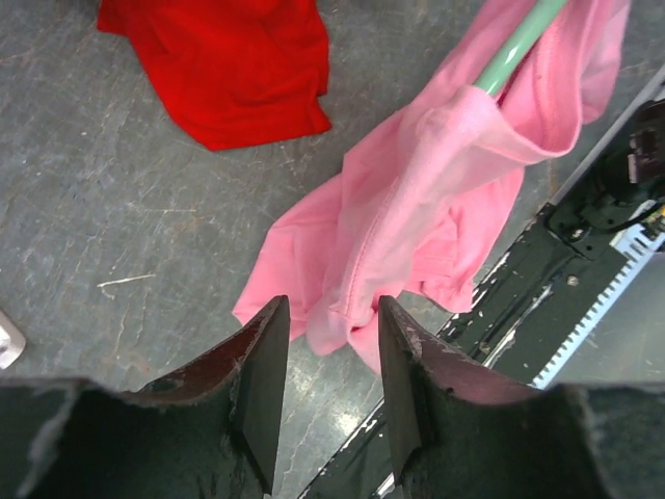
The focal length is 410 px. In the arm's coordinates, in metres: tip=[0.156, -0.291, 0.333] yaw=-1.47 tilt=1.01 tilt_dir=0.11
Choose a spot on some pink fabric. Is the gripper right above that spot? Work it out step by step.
Pink fabric: pixel (411, 215)
Spot straight below the gripper: (337, 301)
Gap right in the image ≈ 0.038 m
Gap up in the image ≈ 0.042 m
Image right, in the arm's axes = (cos(yaw), sin(yaw)) = (cos(-1.47), sin(-1.47)) = (0.101, -0.995)
Image up, in the arm's axes = (-sin(yaw), cos(yaw)) = (0.995, 0.101)
Move = gap right * image right + gap up * image up = 0.038 * (0.101, -0.995) + 0.042 * (0.995, 0.101) = (0.046, -0.034) m
Goal = tip + move = (0.156, -0.291) + (0.046, -0.034) = (0.202, -0.325) m
Distance to move = sqrt(0.046^2 + (-0.034)^2) = 0.057 m
Lined up (within 0.02 m)? 0.057 >= 0.02, so no
